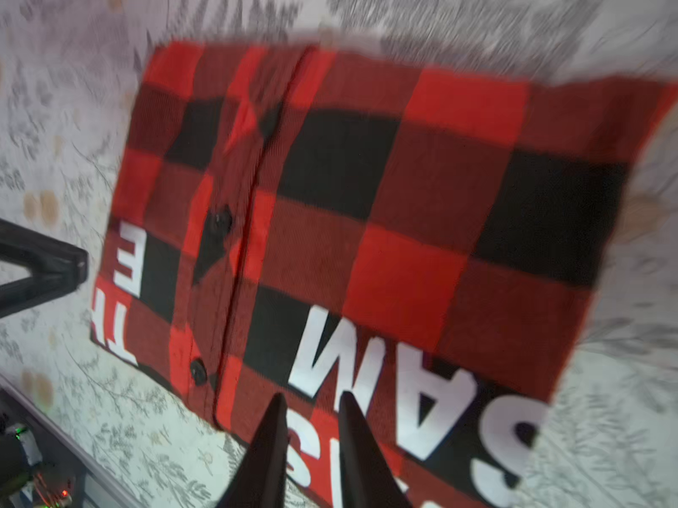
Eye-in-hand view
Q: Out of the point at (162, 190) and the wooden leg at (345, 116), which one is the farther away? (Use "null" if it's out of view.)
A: null
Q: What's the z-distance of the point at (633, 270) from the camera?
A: ~0.133m
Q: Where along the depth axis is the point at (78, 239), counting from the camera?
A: ~0.261m
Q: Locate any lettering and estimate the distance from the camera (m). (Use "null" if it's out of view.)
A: (351, 352), 0.138m
